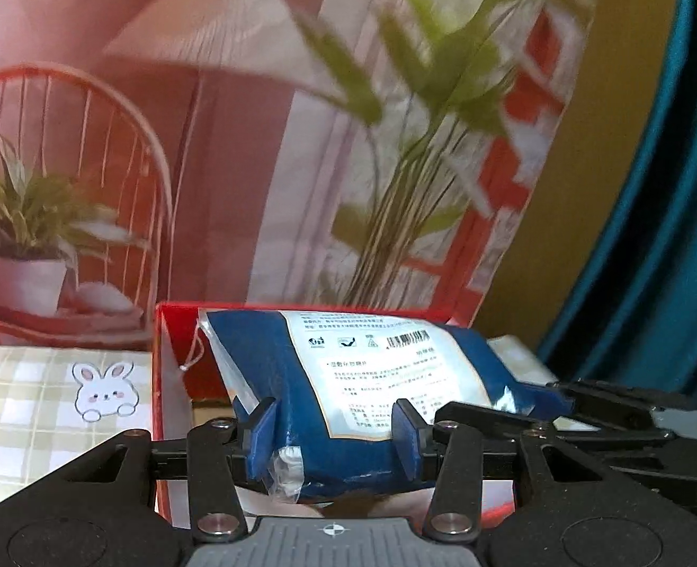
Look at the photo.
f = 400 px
Operator: Does the spot at pixel (650, 258) sit beyond the 200 millimetres mark from the camera?
(A) Yes
(B) No
Robot: A
Operator: Which sits further from the lens, the spot at pixel (467, 514) or the spot at pixel (306, 217)?
(A) the spot at pixel (467, 514)
(B) the spot at pixel (306, 217)
Robot: B
Operator: depth check: the spot at pixel (448, 370) vs the spot at pixel (467, 48), which is farther
(A) the spot at pixel (467, 48)
(B) the spot at pixel (448, 370)
Robot: A
Operator: Is it more than 900 millimetres from the camera to the spot at pixel (269, 105)?
(A) No
(B) Yes
Robot: A
Operator: From this vantage point, how far off is the spot at pixel (377, 92)?
(A) 919 millimetres
(B) 1944 millimetres
(C) 205 millimetres
(D) 434 millimetres
Robot: D
